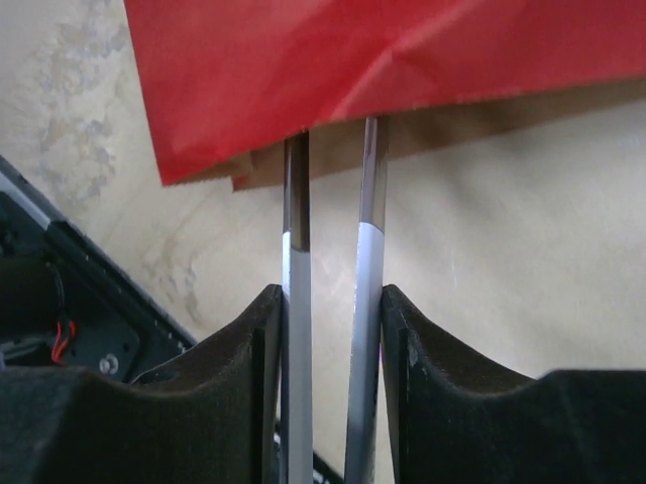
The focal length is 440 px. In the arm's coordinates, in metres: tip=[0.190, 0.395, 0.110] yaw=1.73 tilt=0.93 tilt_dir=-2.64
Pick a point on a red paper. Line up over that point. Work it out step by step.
Red paper: pixel (258, 70)
Spot straight below the gripper: (332, 294)
Offset right in the picture ≈ -0.035 m
Offset up in the picture ≈ 0.084 m
Picture right, in the arm's axes = (cos(yaw), sin(yaw)) = (cos(1.73), sin(1.73)) = (-0.159, 0.987)
Picture up, in the arm's axes = (-sin(yaw), cos(yaw)) = (-0.987, -0.159)
Move = offset right × picture right + offset up × picture up = -0.035 × (-0.159, 0.987) + 0.084 × (-0.987, -0.159) = (-0.077, -0.048) m
New position = tip + move = (0.190, 0.395) + (-0.077, -0.048) = (0.113, 0.347) m
Distance to move = √((-0.077)² + (-0.048)²) = 0.091 m
Lined up before moving (within 0.02 m)? 0.091 ≥ 0.02, so no
